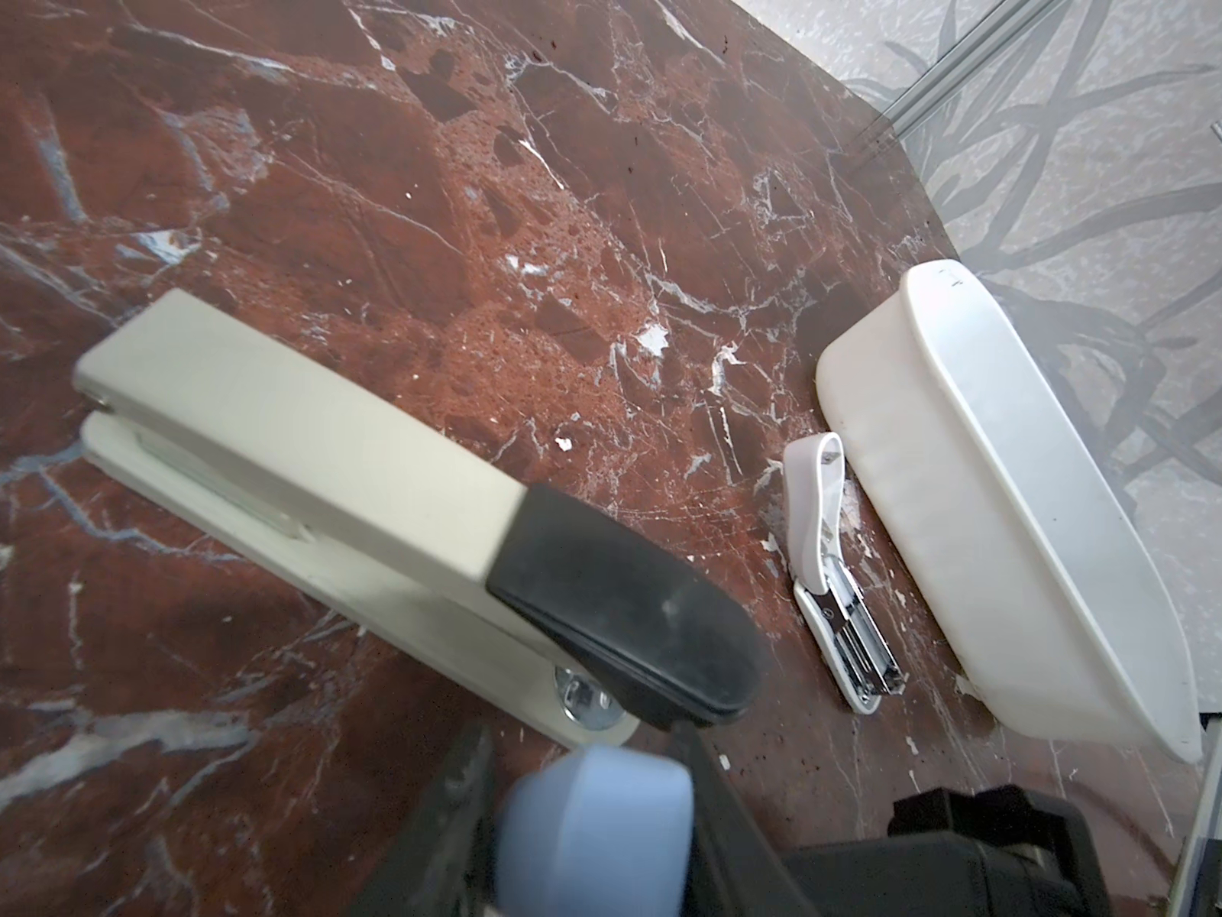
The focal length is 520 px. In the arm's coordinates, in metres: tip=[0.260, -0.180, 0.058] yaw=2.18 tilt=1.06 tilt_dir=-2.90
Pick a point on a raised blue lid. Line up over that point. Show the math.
Raised blue lid: pixel (591, 834)
Where the gripper would land: (576, 753)
Gap right in the image ≈ -0.012 m (measured parallel to the ground, though from here the point appears right of the landing spot)
Gap up in the image ≈ -0.009 m
Image right, in the arm's axes = (cos(yaw), sin(yaw)) = (cos(2.18), sin(2.18)) = (-0.572, 0.820)
Image up, in the arm's axes = (-sin(yaw), cos(yaw)) = (-0.820, -0.572)
Move = gap right × image right + gap up × image up = -0.012 × (-0.572, 0.820) + (-0.009) × (-0.820, -0.572) = (0.014, -0.005) m
Goal = tip + move = (0.260, -0.180) + (0.014, -0.005) = (0.274, -0.185) m
Length of the move = √(0.014² + (-0.005)²) = 0.015 m
Lined up already (within 0.02 m)? 0.015 < 0.02, so yes
